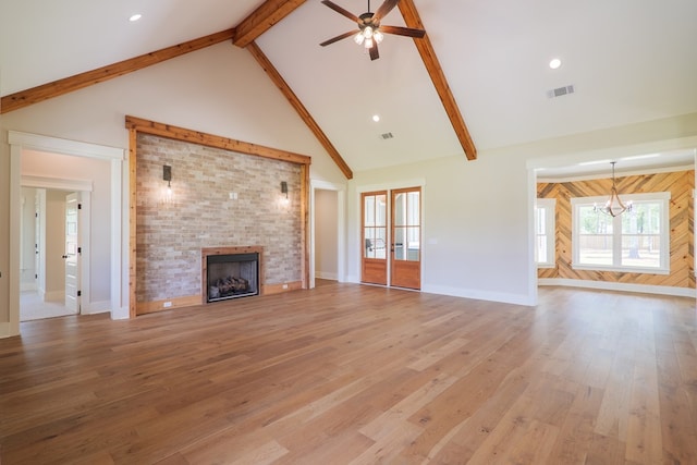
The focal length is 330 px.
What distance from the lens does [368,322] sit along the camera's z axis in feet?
15.3

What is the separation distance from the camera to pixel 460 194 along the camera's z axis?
6.74m

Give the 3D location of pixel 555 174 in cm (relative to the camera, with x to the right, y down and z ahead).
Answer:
(511, -142, 808)

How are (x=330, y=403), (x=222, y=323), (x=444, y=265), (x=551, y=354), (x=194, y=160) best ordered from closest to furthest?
(x=330, y=403)
(x=551, y=354)
(x=222, y=323)
(x=194, y=160)
(x=444, y=265)

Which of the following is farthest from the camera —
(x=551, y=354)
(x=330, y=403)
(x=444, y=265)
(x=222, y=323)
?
(x=444, y=265)

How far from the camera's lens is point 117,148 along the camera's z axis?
16.1ft

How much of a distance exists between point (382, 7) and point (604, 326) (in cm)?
505

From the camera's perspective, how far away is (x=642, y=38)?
13.0 feet

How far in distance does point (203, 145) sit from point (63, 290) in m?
4.18

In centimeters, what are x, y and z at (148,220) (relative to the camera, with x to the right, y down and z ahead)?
(-327, -20, 538)

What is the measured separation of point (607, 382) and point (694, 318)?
3.77m

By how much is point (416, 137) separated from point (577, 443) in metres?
5.79

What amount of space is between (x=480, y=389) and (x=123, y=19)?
16.4ft

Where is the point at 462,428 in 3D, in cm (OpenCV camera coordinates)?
(74, 127, 213)

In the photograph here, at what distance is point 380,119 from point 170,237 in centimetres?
456

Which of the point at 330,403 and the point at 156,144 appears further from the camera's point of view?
the point at 156,144

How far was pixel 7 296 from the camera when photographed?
408cm

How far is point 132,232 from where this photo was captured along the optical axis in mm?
4996

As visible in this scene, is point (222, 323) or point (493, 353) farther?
point (222, 323)

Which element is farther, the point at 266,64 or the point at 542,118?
the point at 266,64

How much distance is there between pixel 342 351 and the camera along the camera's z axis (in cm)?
353

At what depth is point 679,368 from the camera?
3109 millimetres

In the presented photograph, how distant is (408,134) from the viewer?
22.3 ft
